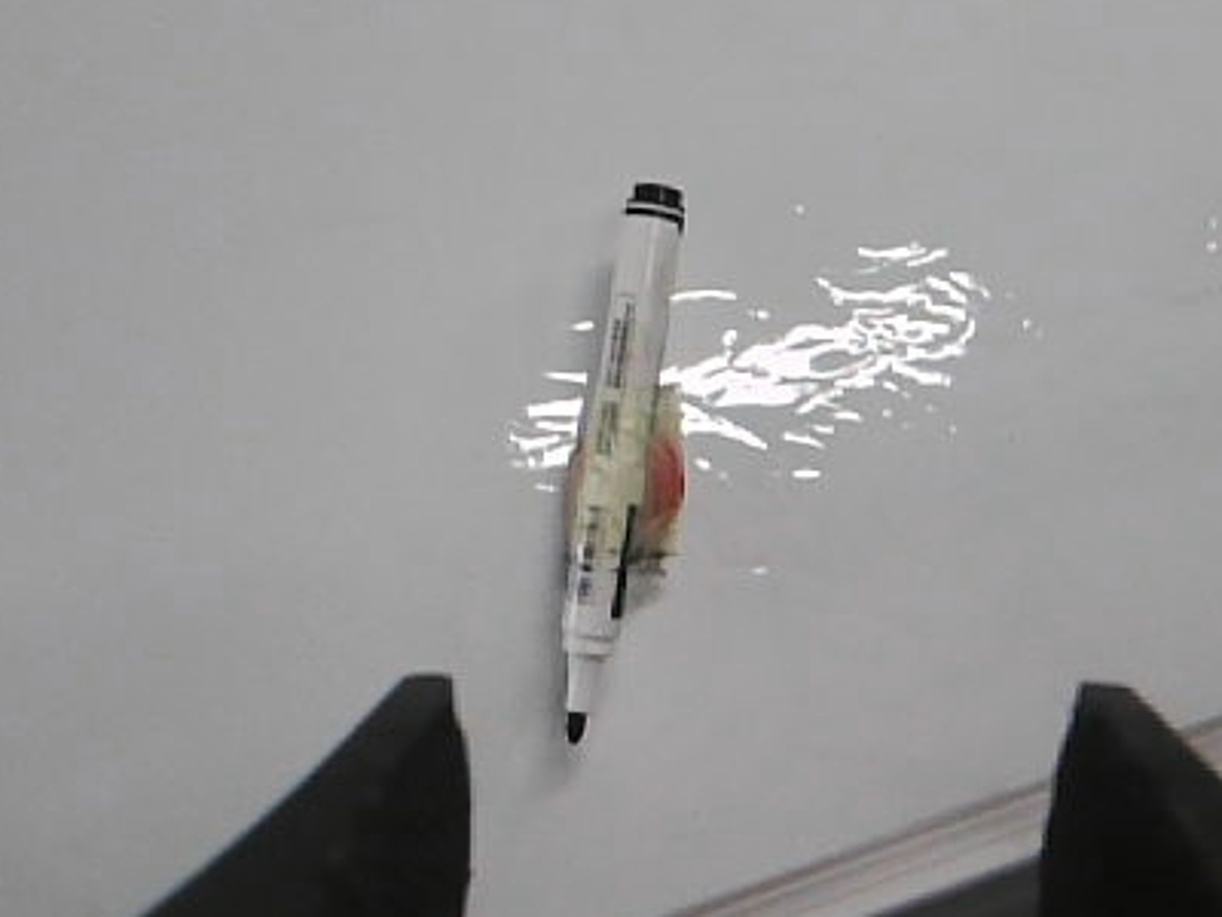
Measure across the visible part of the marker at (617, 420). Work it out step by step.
Actual size ≈ 13.9 cm
Opposite edges: (572, 741), (652, 184)
Size in the image = √((652 - 572)² + (741 - 184)²) = 563 px
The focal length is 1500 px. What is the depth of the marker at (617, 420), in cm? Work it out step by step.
Distance = focal length · actual size / size in the image = 1500 · 13.9 / 563 = 37.0 cm
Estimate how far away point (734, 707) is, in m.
0.394
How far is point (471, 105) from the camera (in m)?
0.396
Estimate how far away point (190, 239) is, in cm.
37.8
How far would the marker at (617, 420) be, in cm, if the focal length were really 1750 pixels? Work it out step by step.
Distance = focal length · actual size / size in the image = 1750 · 13.9 / 563 = 43.2 cm
